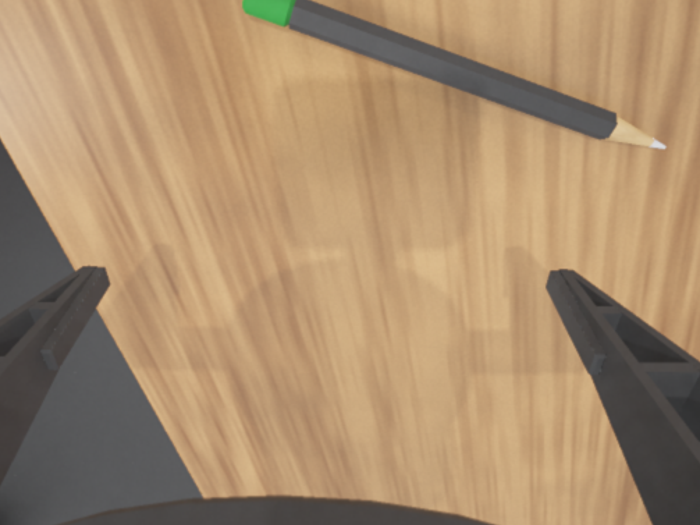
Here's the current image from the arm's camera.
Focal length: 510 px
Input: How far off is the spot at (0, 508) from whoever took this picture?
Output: 174.4 cm
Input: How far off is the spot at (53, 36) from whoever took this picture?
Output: 12.5 cm
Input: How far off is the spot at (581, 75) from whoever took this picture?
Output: 13.0 cm
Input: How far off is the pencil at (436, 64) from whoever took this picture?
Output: 12.1 cm
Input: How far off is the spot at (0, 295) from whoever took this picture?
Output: 121.8 cm
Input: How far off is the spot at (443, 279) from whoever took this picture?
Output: 16.9 cm
